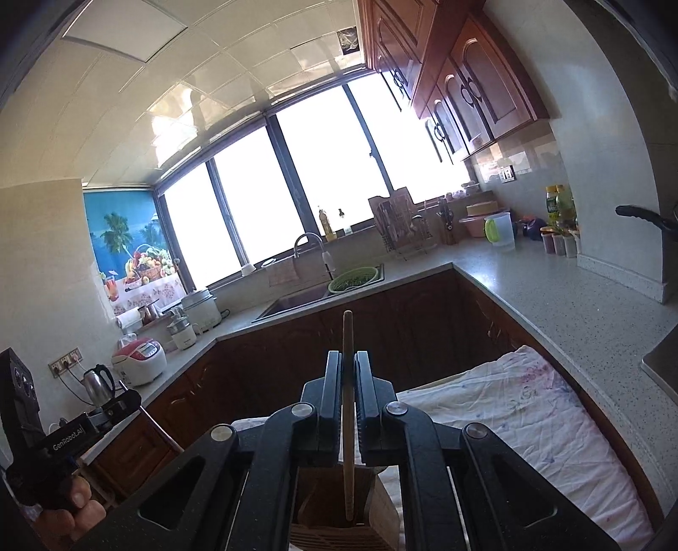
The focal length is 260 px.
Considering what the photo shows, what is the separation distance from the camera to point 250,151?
6.048ft

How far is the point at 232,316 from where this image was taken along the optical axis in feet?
6.178

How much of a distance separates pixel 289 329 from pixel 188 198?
5.511 ft

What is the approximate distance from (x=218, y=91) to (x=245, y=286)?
147.7cm

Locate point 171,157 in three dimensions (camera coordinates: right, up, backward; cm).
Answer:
(-154.2, 119.4, -172.9)

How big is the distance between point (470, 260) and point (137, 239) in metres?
2.407

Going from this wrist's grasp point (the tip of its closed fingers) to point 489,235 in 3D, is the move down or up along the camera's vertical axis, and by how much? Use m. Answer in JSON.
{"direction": "up", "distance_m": 0.271}

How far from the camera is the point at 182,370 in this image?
1.130 m

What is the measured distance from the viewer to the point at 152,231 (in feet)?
6.119

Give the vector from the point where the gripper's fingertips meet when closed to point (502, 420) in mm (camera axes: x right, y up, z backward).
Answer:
(263, -180, -210)

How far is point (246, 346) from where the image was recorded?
1446 mm

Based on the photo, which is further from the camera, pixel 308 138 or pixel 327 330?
pixel 308 138

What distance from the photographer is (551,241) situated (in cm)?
71.6

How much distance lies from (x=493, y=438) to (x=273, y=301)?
1.837m

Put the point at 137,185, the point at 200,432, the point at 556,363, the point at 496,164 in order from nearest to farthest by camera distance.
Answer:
the point at 556,363
the point at 200,432
the point at 496,164
the point at 137,185

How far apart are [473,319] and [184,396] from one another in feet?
4.775

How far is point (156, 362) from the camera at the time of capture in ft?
3.423

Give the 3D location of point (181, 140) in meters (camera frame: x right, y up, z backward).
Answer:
(-1.329, 1.223, -1.556)

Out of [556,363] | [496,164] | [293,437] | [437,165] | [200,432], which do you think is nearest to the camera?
[293,437]

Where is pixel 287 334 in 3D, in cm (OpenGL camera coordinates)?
(-31.0, -23.3, -138.0)

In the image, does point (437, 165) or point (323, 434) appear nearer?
point (323, 434)

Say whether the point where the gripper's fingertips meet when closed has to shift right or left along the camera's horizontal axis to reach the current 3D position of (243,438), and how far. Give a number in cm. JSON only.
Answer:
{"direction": "left", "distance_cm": 3.2}

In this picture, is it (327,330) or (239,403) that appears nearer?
(327,330)

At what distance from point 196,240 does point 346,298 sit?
1.665 meters

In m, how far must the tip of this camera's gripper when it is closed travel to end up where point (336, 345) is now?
1.254

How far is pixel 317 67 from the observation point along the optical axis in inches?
52.64

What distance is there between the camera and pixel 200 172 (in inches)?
75.41
